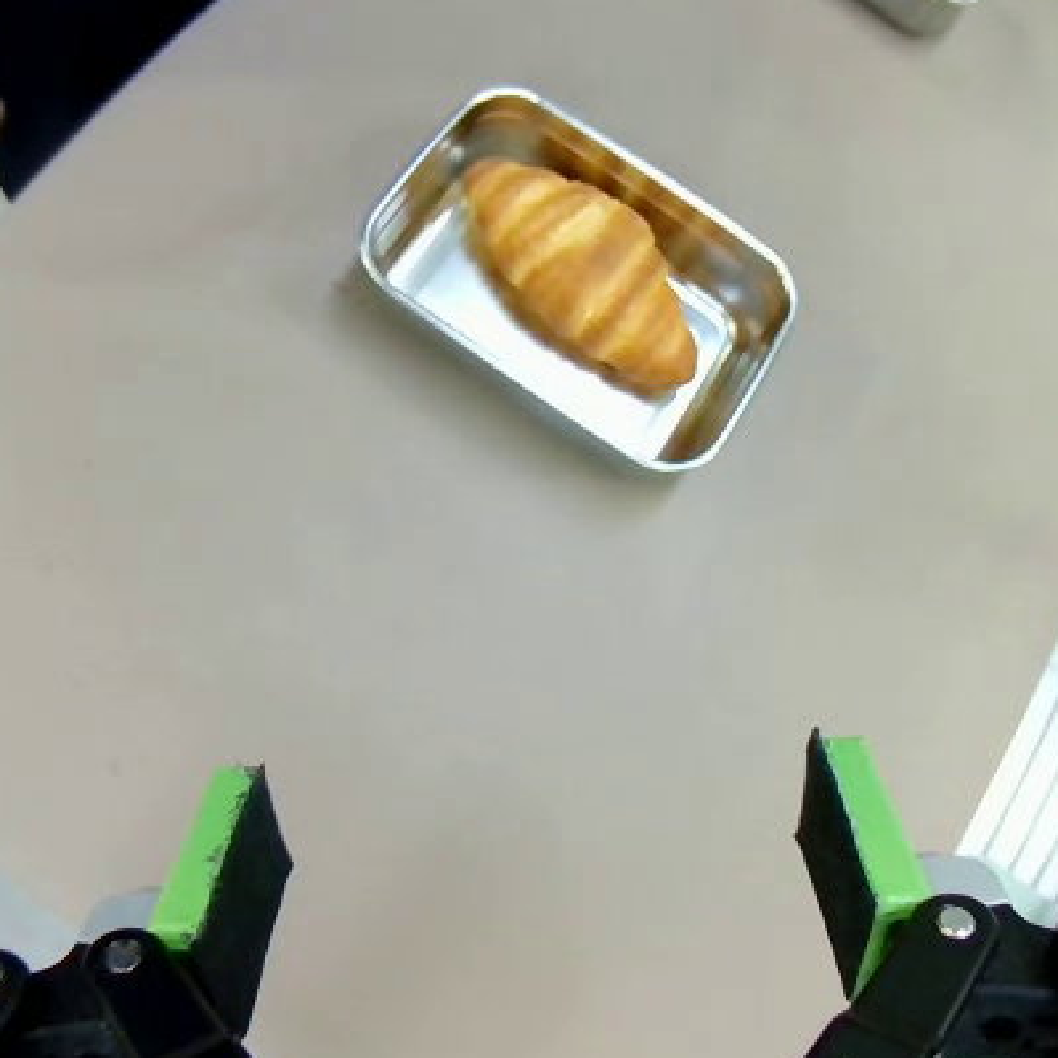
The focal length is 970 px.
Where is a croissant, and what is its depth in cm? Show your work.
Location: (576, 261)
Opposite edges: (465, 183), (696, 353)
Size in the image = sqrt((696 - 465)^2 + (353 - 183)^2) = 287 px
Actual size ≈ 13.9 cm
Distance from the camera = focal length * actual size / size in the image = 970 * 13.9 / 287 = 47.0 cm
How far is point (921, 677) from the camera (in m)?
0.47
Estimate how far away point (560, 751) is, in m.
0.43
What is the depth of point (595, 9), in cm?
52.0
